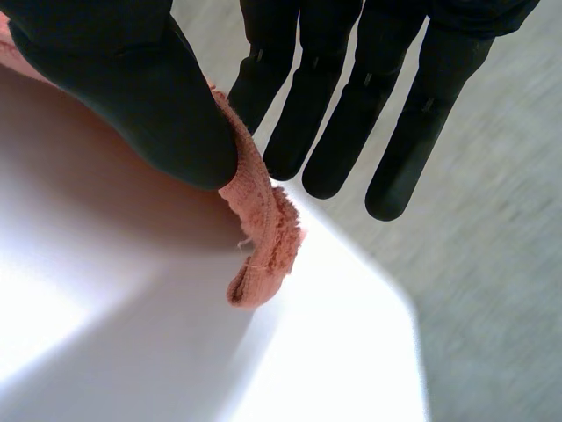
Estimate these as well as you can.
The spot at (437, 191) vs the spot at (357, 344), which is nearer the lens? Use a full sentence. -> Comparing the spot at (437, 191) with the spot at (357, 344), the nearer to the camera is the spot at (357, 344).
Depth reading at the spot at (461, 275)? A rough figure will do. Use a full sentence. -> The distance from the camera to the spot at (461, 275) is 562 mm.
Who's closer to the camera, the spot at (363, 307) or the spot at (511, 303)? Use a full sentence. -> Comparing the spot at (363, 307) with the spot at (511, 303), the nearer to the camera is the spot at (363, 307).
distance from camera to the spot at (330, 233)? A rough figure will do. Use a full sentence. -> In this image, the depth of the spot at (330, 233) is roughly 586 mm.
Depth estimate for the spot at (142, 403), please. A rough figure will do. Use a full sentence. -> From the viewpoint of this photo, the spot at (142, 403) is 188 mm away.
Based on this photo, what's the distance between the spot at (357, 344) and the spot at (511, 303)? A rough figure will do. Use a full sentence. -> The vector from the spot at (357, 344) to the spot at (511, 303) has a length of 337 mm.
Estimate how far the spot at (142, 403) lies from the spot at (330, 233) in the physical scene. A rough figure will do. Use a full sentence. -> The actual distance between the spot at (330, 233) and the spot at (142, 403) is close to 435 mm.
